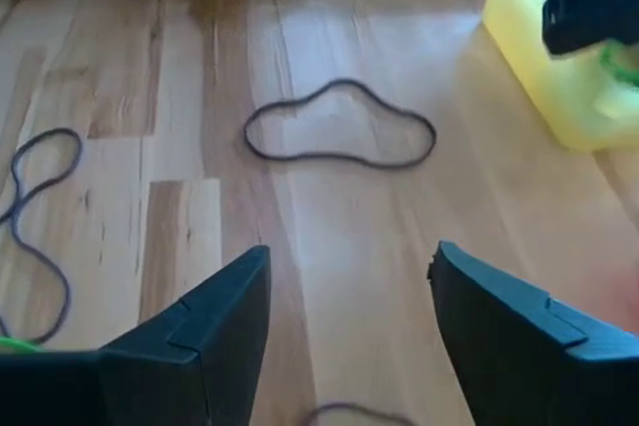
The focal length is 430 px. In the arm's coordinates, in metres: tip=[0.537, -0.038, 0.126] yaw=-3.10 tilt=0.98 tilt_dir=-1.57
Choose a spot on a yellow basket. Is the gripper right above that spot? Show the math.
Yellow basket: pixel (604, 115)
Going straight down, the gripper lands at: (322, 375)
Offset right in the picture ≈ 0.174 m
Offset up in the picture ≈ 0.144 m
Picture right, in the arm's axes = (cos(yaw), sin(yaw)) = (cos(-3.10), sin(-3.10)) = (-0.999, -0.042)
Picture up, in the arm's axes = (-sin(yaw), cos(yaw)) = (0.042, -0.999)
Move = offset right * picture right + offset up * picture up = 0.174 * (-0.999, -0.042) + 0.144 * (0.042, -0.999) = (-0.168, -0.151) m
Goal = tip + move = (0.537, -0.038) + (-0.168, -0.151) = (0.369, -0.189) m
Distance to move = sqrt((-0.168)^2 + (-0.151)^2) = 0.226 m
Lined up (within 0.02 m)? 0.226 >= 0.02, so no
